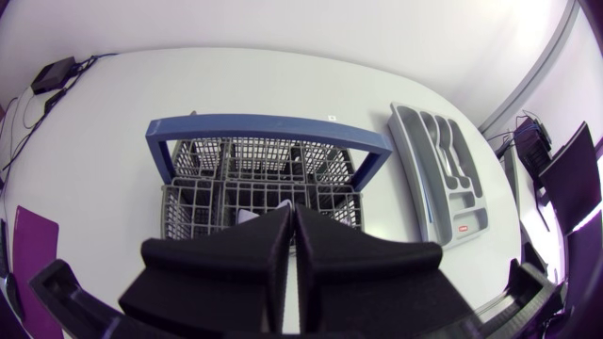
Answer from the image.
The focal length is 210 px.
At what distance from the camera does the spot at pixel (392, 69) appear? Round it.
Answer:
68 cm
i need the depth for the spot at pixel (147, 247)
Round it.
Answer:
4 cm
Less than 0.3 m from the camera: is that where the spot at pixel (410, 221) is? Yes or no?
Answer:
No
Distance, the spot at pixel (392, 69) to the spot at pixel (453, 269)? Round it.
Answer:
67 cm
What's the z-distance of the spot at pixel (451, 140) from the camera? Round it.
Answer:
49 cm
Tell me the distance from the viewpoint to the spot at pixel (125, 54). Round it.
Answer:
48 cm
